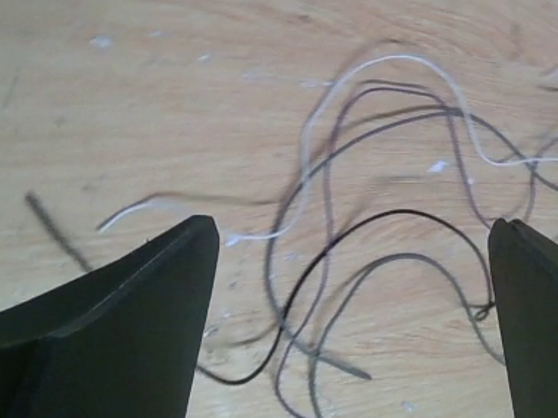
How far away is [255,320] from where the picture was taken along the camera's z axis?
0.34m

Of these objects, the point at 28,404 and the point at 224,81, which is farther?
the point at 224,81

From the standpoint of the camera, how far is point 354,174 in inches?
14.30

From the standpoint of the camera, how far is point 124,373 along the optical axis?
0.316ft

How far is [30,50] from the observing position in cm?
27.2

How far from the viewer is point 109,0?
0.934 ft

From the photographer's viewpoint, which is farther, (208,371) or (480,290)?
(480,290)

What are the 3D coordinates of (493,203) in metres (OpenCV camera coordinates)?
(0.165, -0.004, 0.427)

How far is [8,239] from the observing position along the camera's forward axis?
10.95 inches

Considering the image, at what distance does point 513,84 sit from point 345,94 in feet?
0.52

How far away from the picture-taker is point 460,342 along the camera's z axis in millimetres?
425

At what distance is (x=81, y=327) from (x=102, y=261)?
0.22 meters

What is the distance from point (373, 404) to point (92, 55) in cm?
27.8

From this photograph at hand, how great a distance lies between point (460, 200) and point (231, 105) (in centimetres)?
18.9

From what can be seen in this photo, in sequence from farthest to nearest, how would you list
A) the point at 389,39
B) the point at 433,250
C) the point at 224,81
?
the point at 433,250
the point at 389,39
the point at 224,81

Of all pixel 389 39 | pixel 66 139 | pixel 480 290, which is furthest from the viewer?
pixel 480 290

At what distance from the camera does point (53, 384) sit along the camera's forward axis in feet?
0.25

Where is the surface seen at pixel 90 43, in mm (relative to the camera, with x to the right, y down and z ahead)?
(-90, -80, 283)

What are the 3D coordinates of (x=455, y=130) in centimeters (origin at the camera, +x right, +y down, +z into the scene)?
(12.7, -5.7, 40.1)

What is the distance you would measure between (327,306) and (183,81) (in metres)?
0.16

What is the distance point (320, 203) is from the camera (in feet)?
1.16

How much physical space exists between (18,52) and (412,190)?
24.7 cm

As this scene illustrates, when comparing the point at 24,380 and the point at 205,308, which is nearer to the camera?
the point at 24,380
